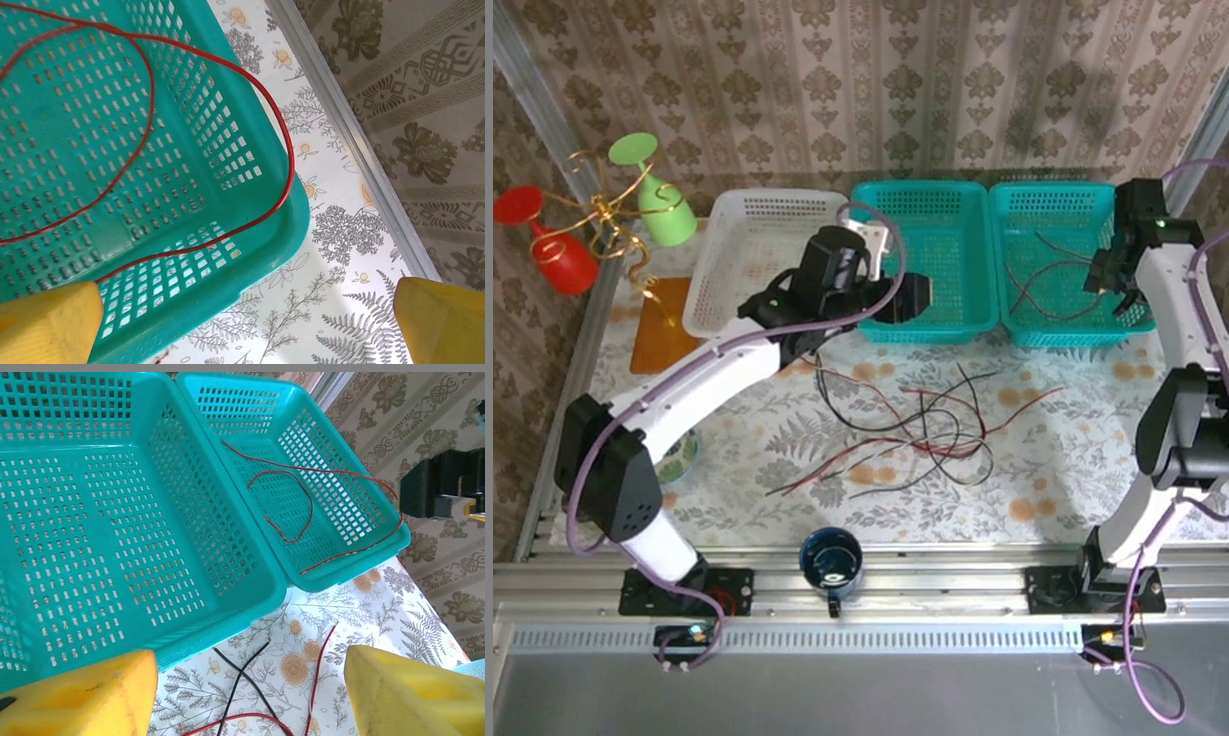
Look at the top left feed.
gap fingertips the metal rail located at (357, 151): 30.7cm
